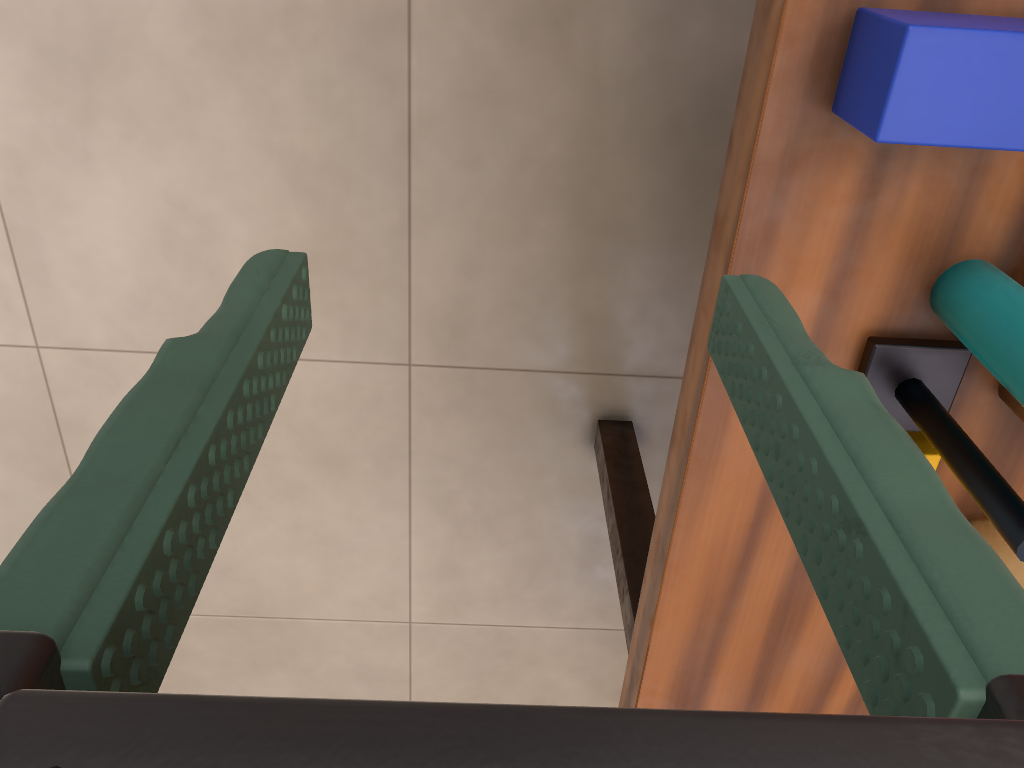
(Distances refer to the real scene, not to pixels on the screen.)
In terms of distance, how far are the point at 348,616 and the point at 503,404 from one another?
1.935ft

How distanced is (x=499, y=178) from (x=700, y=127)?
0.960 ft

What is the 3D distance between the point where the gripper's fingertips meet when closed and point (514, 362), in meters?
1.20

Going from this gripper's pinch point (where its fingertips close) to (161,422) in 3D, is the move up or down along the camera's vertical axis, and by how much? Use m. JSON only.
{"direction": "down", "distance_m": 0.022}

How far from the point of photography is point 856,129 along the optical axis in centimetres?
43.2

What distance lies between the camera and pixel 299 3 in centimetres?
108.2

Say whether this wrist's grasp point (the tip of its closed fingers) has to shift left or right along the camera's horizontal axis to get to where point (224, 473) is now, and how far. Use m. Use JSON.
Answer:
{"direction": "left", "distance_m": 0.040}

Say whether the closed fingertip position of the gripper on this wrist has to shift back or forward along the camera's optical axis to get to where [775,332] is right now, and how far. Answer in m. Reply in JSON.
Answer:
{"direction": "back", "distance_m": 0.025}

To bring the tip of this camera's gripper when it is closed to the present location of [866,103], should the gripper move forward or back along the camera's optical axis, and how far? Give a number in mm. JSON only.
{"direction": "forward", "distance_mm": 218}

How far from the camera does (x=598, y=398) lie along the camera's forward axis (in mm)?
1402

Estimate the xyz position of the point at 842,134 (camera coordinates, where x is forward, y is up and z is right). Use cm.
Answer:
(43.3, 13.0, 17.2)

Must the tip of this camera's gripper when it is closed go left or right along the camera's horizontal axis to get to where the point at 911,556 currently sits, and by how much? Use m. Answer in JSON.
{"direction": "right", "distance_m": 0.045}

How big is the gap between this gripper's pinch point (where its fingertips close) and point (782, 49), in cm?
31.5

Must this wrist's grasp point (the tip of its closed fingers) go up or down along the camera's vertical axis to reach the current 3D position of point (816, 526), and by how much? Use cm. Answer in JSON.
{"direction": "down", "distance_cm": 3.6}

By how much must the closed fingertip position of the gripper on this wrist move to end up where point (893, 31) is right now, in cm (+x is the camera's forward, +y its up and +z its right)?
(19.5, 13.7, 16.6)

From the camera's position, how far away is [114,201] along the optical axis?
1.22 meters

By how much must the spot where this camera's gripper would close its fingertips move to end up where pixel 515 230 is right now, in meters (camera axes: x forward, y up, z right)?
(1.079, 0.214, 0.005)

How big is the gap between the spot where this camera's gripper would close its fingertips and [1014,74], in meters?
0.31

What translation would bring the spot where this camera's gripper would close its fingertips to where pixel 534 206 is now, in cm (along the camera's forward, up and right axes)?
(106.0, 24.5, 3.3)

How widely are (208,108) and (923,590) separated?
1.23m
